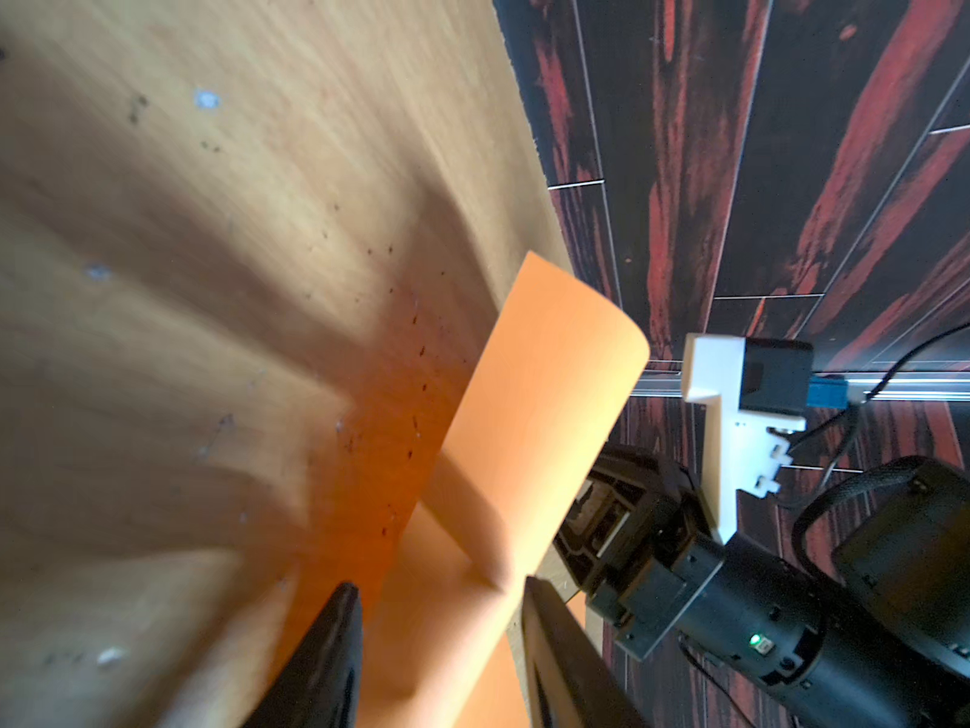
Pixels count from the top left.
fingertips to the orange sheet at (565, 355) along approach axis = 3 centimetres
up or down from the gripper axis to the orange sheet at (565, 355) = up
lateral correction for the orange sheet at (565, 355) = right
